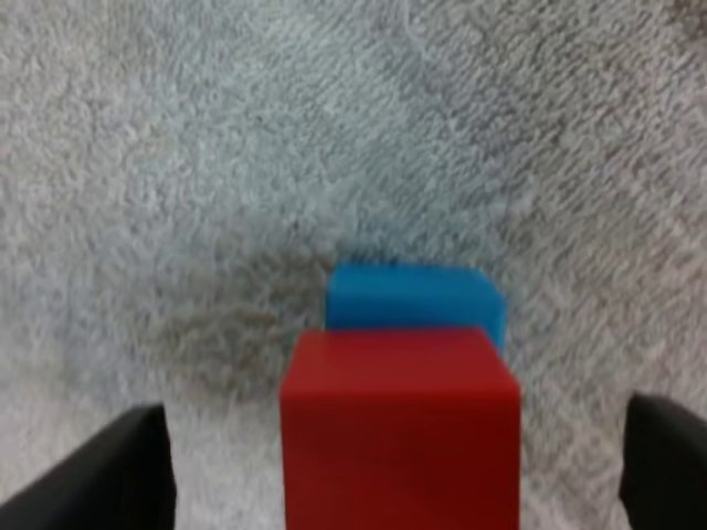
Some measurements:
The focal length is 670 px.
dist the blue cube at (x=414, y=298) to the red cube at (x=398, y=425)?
4.3 cm
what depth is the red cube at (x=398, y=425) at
12.1 cm
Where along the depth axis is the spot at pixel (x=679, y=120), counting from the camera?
17.6 cm
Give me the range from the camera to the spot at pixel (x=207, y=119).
17.5 cm
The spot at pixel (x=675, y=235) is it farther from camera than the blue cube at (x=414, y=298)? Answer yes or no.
yes
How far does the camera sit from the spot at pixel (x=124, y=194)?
17.9 cm
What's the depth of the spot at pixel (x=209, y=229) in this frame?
18.1 cm
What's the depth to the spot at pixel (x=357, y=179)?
17.8 cm
